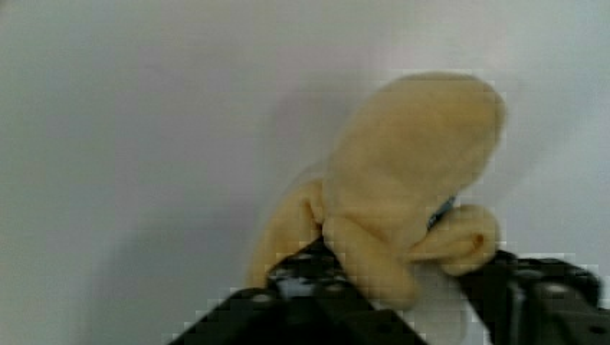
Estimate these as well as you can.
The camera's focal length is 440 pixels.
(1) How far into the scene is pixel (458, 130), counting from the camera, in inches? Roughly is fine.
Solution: 6
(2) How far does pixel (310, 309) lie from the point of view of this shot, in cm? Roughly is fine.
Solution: 11
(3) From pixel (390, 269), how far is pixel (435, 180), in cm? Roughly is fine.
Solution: 4
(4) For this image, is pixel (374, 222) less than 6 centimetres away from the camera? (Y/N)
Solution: N.
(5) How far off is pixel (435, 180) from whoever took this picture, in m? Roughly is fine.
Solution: 0.15
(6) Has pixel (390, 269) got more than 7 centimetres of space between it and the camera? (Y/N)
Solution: Y.
